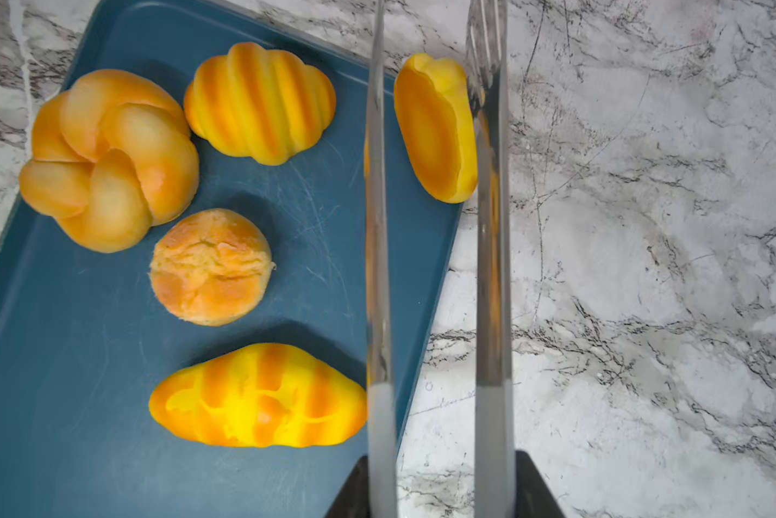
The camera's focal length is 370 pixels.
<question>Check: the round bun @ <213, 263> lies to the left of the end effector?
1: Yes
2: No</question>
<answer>1: Yes</answer>
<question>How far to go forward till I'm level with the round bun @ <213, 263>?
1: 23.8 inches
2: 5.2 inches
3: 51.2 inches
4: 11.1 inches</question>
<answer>2: 5.2 inches</answer>
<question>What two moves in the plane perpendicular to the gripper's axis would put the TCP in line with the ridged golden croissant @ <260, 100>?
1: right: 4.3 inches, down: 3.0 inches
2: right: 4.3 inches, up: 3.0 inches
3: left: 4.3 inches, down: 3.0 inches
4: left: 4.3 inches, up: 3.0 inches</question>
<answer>4: left: 4.3 inches, up: 3.0 inches</answer>
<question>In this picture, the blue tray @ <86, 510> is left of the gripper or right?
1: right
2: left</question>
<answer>2: left</answer>
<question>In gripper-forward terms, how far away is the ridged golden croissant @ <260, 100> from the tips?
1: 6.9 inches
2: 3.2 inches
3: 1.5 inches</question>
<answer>1: 6.9 inches</answer>
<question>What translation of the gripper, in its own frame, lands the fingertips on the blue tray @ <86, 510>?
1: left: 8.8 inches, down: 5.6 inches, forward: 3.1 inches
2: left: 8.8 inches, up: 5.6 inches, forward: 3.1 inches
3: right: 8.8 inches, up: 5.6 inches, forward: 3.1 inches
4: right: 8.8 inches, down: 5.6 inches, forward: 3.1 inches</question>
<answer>1: left: 8.8 inches, down: 5.6 inches, forward: 3.1 inches</answer>
